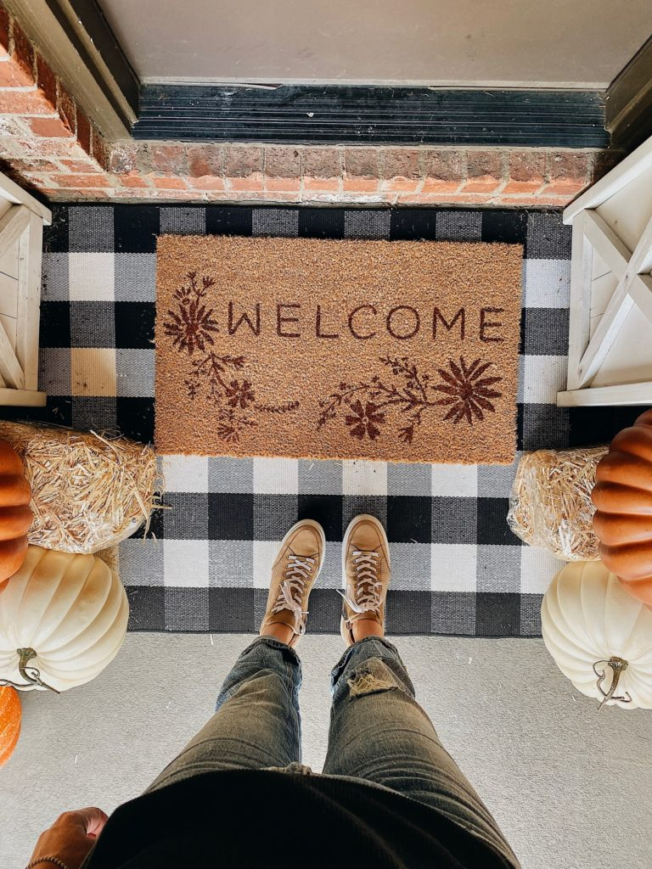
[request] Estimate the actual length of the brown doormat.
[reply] Around 0.72 m.
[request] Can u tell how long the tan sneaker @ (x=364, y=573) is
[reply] Around 0.25 m.
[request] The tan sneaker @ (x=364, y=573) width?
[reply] Around 0.09 m.
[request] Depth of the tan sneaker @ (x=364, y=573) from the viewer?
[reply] Around 1.25 m.
